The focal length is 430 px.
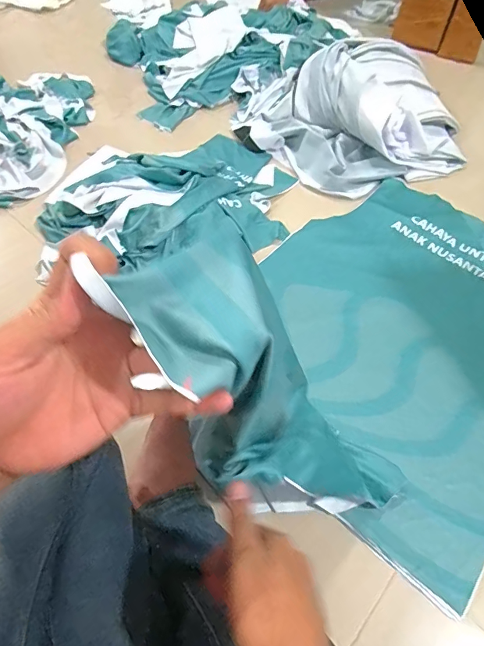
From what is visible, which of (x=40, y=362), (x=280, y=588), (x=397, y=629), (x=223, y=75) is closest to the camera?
(x=40, y=362)

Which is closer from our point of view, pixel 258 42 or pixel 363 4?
pixel 258 42

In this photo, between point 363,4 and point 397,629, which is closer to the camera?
point 397,629

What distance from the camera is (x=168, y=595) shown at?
478 mm

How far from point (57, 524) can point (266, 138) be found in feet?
3.147

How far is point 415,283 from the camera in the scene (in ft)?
2.870

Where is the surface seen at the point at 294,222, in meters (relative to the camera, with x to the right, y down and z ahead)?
(0.114, -0.222, 0.949)

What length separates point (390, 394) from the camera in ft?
2.334

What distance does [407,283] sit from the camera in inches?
34.29

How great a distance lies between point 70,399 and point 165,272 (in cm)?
9.9

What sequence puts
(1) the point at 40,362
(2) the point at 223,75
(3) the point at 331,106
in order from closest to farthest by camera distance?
1. (1) the point at 40,362
2. (3) the point at 331,106
3. (2) the point at 223,75

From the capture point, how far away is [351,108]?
1.037m

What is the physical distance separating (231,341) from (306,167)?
0.889 metres

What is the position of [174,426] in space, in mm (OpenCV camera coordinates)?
(-91, 141, 586)

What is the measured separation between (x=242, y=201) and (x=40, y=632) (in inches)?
31.08

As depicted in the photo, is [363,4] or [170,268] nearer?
[170,268]

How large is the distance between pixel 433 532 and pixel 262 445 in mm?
335

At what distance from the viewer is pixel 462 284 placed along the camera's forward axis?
875mm

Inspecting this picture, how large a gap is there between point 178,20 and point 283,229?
0.809 metres

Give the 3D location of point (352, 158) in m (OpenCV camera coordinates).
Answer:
(0.276, -0.413, 1.081)

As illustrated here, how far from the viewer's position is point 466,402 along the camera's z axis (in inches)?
28.04

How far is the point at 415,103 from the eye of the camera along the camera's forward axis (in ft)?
3.461

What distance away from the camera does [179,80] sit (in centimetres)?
118.9
